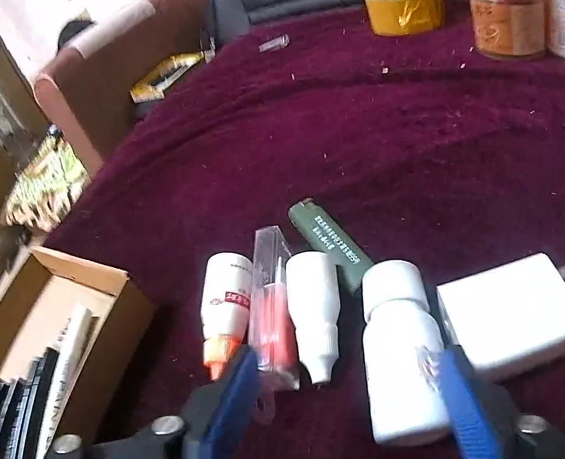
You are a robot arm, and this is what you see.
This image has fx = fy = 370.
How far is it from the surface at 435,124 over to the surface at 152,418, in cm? 29.0 centimetres
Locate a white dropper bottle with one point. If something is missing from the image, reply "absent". 316,310
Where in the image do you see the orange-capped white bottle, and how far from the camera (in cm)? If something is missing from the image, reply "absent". 224,310, 19.1 centimetres
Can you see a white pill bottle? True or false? true
